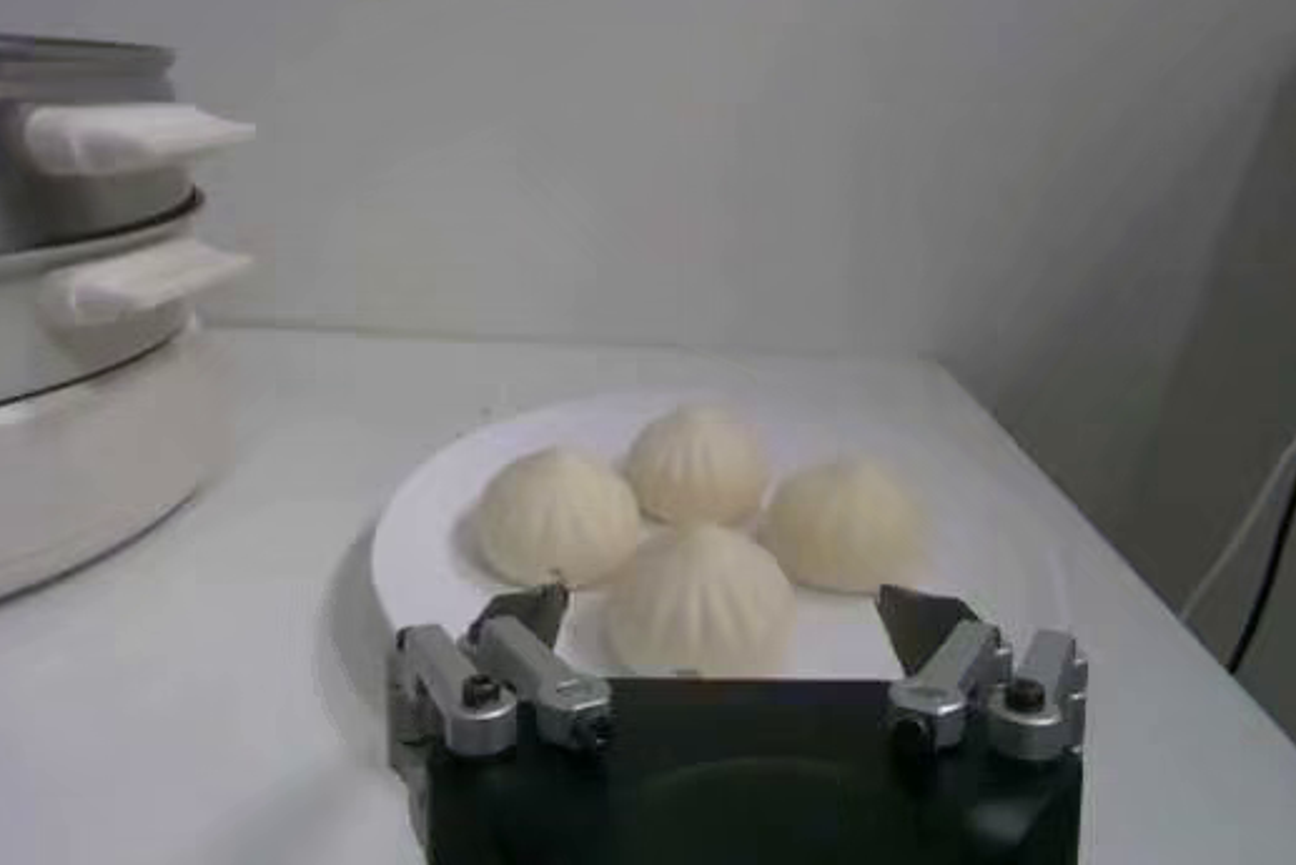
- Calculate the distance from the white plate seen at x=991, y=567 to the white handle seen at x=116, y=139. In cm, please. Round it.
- 41 cm
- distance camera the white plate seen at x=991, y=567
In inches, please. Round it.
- 15 in
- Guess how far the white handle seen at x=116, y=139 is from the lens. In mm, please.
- 306 mm
